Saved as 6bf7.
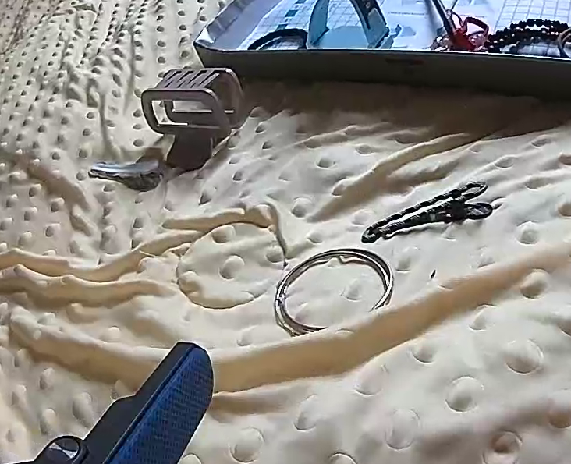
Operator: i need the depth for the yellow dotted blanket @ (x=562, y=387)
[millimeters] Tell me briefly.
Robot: Depth: 122 mm.
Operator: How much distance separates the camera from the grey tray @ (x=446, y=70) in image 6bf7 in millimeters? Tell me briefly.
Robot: That's 243 mm.
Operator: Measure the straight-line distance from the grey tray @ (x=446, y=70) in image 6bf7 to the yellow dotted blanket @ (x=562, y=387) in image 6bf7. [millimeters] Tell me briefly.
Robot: About 184 mm.
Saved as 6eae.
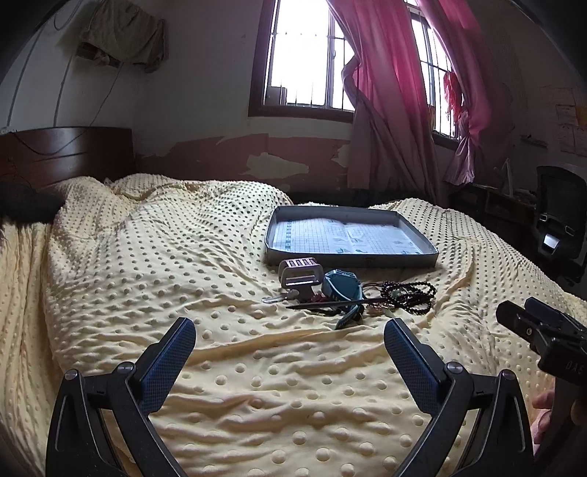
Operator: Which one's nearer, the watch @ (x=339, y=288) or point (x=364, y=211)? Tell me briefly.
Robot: The watch @ (x=339, y=288) is nearer the lens.
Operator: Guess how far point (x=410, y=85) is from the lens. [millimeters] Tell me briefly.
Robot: About 916 mm.
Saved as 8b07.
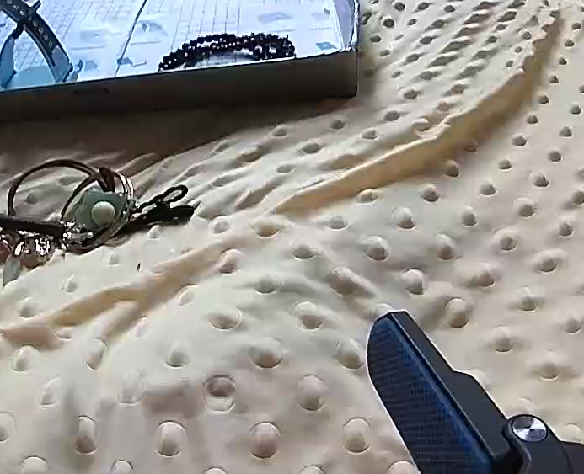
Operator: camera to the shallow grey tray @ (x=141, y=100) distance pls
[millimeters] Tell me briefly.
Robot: I'd say 296 mm.
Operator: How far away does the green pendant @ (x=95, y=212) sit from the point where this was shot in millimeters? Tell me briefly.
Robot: 234 mm from the camera.
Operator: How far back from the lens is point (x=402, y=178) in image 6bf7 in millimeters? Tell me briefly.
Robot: Approximately 223 mm.
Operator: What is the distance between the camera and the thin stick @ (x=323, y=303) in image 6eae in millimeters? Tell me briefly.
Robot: It's about 275 mm away.
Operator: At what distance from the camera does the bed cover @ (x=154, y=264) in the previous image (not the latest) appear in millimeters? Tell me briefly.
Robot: I'd say 284 mm.
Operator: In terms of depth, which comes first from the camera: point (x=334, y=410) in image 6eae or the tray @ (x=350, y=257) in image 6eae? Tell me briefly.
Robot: Closer: point (x=334, y=410) in image 6eae
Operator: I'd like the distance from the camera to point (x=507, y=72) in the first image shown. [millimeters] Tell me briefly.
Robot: Point (x=507, y=72) in the first image shown sits about 220 mm away.
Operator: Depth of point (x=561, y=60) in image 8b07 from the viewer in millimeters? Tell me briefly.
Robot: That's 293 mm.
